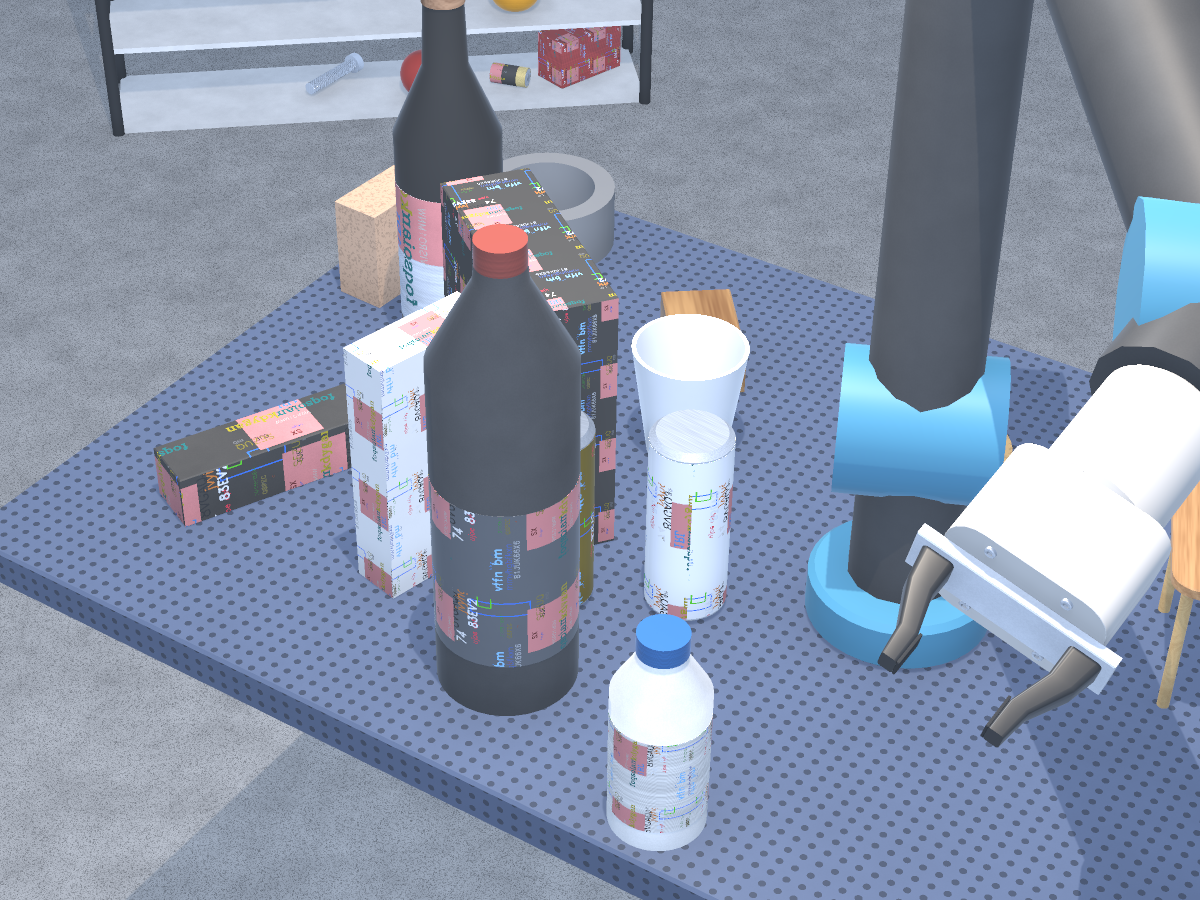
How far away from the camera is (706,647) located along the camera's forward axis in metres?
1.391

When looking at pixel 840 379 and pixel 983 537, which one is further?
pixel 840 379

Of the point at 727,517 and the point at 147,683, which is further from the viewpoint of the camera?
the point at 147,683

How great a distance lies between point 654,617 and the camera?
3.945 ft

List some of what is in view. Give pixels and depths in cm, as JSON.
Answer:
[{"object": "box", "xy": [255, 456], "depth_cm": 148.0}, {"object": "bottle", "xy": [659, 739], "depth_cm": 120.1}]

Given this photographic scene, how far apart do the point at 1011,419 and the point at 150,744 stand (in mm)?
1207

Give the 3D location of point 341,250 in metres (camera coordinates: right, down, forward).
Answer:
(-0.197, -0.152, 1.684)

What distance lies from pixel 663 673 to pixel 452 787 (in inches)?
7.33

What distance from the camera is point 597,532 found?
1.463 m

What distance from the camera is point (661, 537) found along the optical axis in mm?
1372

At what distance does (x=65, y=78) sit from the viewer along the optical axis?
3.660 metres

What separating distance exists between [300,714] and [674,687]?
28.0 cm

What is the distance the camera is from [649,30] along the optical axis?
11.592 feet

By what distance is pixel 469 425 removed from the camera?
121.2 centimetres

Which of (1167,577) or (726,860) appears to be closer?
(726,860)

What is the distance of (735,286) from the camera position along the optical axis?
1.723m

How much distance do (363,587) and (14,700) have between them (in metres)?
1.183

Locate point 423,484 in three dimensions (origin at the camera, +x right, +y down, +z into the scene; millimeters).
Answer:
(-111, 22, 1393)
